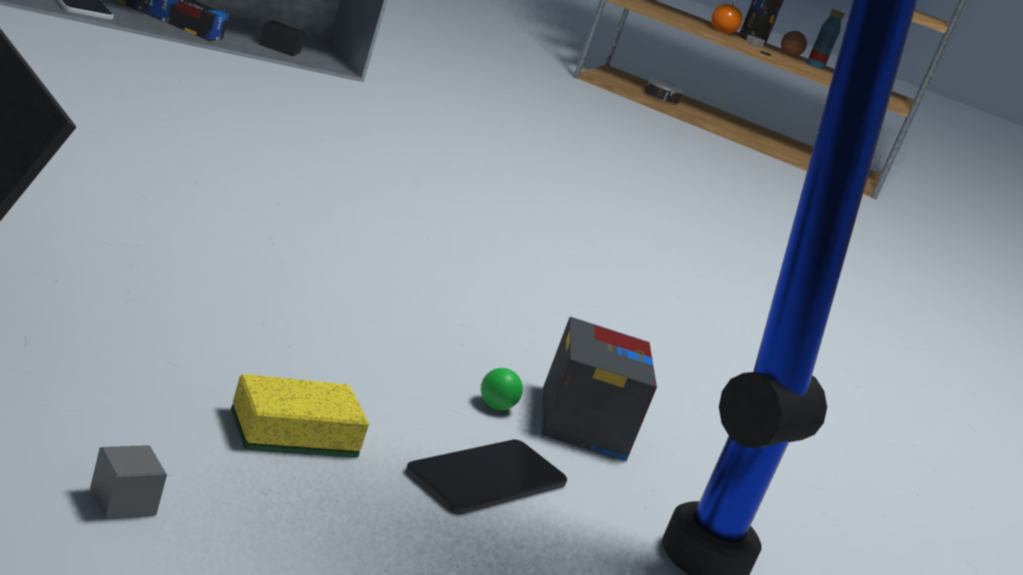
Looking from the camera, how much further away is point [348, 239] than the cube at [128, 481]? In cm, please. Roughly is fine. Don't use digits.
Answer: sixty-three centimetres
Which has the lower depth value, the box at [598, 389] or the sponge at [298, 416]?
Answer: the sponge
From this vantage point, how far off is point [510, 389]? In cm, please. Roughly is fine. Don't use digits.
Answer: one hundred sixteen centimetres
